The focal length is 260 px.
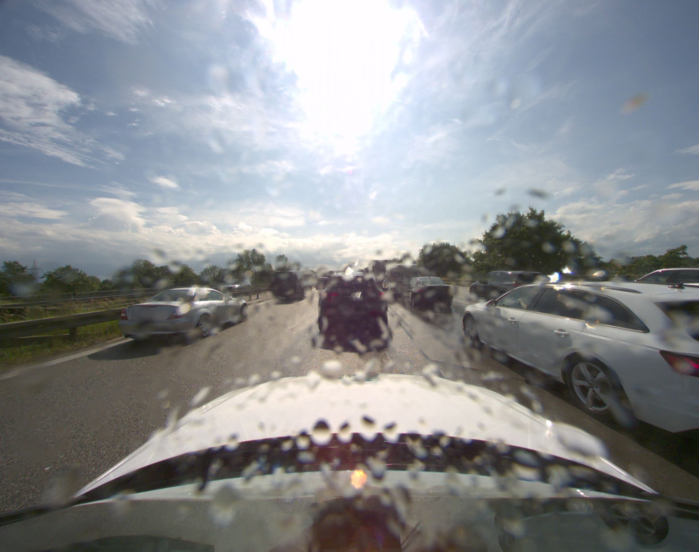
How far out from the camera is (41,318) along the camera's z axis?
6410 mm

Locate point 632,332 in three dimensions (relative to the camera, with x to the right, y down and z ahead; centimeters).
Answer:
(267, 55, 251)

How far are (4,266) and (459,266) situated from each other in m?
82.2

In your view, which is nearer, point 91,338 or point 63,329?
point 63,329

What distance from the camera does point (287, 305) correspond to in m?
14.1

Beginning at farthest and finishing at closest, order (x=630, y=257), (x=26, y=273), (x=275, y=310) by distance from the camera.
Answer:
(x=26, y=273) > (x=630, y=257) > (x=275, y=310)

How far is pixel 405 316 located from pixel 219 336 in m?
6.11

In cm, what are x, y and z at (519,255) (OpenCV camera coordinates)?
(1899, -219, 3008)

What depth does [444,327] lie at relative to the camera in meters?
7.29

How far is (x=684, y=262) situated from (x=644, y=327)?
103ft

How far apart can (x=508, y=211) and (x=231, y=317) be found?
34424 mm

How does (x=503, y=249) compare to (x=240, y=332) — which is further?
(x=503, y=249)

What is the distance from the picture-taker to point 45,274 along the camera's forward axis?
52338 millimetres

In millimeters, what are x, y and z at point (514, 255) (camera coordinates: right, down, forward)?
(18992, -2225, 30965)

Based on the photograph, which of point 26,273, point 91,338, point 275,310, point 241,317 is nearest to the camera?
point 91,338

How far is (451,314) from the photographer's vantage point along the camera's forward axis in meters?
10.1

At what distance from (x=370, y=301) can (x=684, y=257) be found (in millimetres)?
30628

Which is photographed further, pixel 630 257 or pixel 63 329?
pixel 630 257

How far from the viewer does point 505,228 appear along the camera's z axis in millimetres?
30222

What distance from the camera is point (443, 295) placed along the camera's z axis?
11.5m

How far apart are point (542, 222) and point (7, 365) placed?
37.0 metres

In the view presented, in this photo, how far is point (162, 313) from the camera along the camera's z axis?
588cm

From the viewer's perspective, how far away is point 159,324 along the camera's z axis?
581 centimetres
